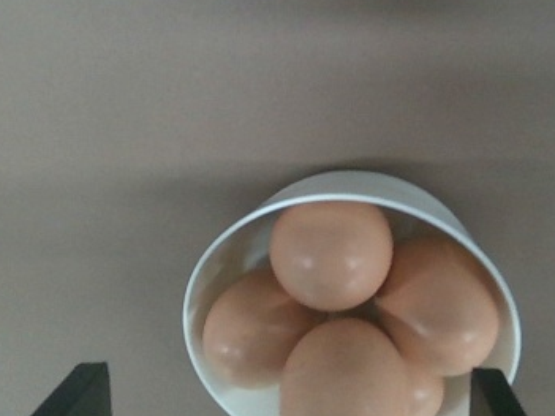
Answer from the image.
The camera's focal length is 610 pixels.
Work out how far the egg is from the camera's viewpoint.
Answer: approximately 19.4 centimeters
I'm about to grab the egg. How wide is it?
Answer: approximately 4.1 centimeters
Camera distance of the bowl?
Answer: approximately 22.0 centimeters
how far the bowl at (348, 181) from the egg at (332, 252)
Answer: approximately 3.4 centimeters
